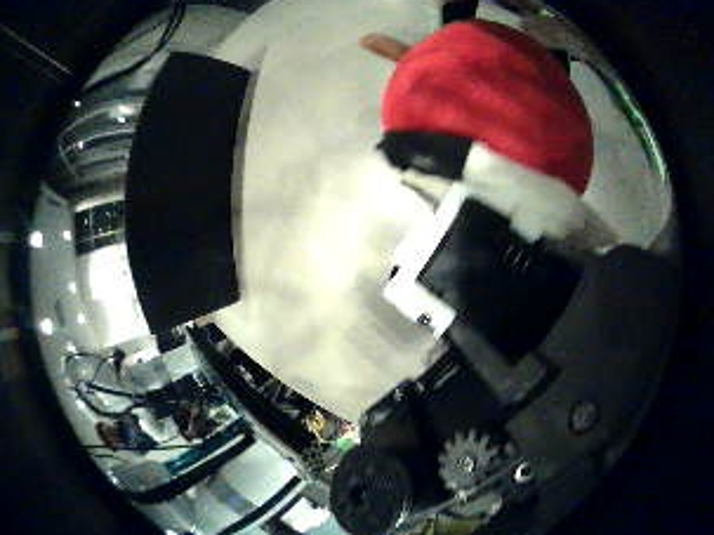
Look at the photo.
Question: farther from camera: the spot at pixel (382,314) than the spot at pixel (324,309)? Answer yes or no.
Answer: no

Question: i need the depth for the spot at pixel (324,232)
Reply in plain English.
Answer: 13.6 centimeters from the camera.

Question: distance camera the spot at pixel (387,328)
Reply in plain English.
Answer: Roughly 12.7 centimeters.

Question: What depth does the camera see the spot at pixel (258,385) at? Reply in plain English.
Answer: 29.5 centimeters from the camera.

Question: How far does the spot at pixel (258,385) sit from the spot at pixel (324,309)? Reply in plain English.
Answer: Roughly 30.7 centimeters in a straight line.

Question: Compare the spot at pixel (255,385) with the spot at pixel (274,210): which one is closer to the camera? Reply in plain English.
Answer: The spot at pixel (274,210) is nearer.

Question: Estimate the true distance between the spot at pixel (387,328) and the spot at pixel (255,385). Reply in plain English.
Answer: About 34.8 centimeters apart.

